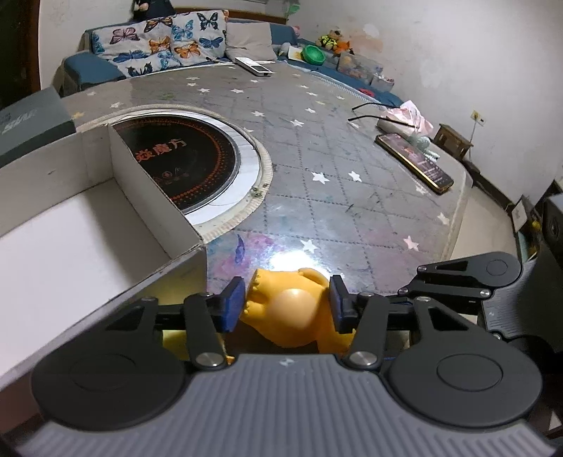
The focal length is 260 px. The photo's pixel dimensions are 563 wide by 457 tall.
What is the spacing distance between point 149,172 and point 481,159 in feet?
9.03

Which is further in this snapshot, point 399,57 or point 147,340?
point 399,57

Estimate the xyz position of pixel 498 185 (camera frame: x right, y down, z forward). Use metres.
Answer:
(2.114, -0.350, 1.970)

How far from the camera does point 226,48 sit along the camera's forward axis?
1.83 m

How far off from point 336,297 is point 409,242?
195 mm

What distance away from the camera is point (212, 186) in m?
0.26

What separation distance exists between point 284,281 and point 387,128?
456mm

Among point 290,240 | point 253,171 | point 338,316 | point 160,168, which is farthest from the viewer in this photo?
point 253,171

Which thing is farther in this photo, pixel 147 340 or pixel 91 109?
pixel 91 109

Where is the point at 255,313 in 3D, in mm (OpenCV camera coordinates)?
(-17, 51, 135)

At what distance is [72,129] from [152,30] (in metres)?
1.75

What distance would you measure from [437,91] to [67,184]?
2749 millimetres

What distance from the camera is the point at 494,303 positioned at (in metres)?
0.12

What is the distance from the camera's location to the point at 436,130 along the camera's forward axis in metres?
2.18

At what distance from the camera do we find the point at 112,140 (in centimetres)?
18.9

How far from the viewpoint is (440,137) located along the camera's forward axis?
2028 millimetres

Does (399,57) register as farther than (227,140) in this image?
Yes

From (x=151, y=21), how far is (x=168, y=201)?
1913 mm

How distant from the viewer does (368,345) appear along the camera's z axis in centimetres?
6.4

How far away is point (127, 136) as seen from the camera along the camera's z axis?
294 mm

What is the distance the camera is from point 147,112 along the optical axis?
346 mm

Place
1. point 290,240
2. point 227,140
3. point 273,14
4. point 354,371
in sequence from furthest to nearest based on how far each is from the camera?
point 273,14
point 227,140
point 290,240
point 354,371

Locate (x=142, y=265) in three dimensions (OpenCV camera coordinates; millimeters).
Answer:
(-109, 35, 175)
